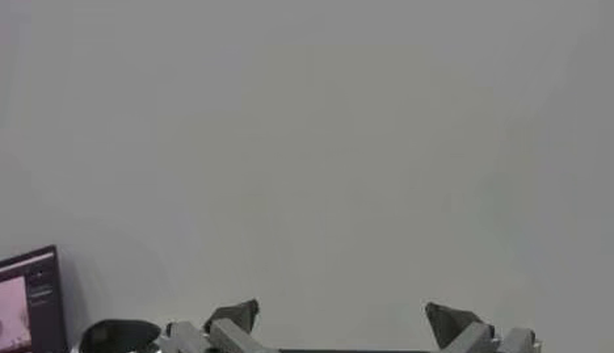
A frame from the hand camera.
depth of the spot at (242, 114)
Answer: roughly 71.3 cm
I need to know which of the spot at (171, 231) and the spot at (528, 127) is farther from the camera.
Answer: the spot at (171, 231)
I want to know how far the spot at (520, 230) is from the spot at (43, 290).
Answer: roughly 78.6 cm
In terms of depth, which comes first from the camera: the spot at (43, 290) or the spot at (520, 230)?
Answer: the spot at (520, 230)
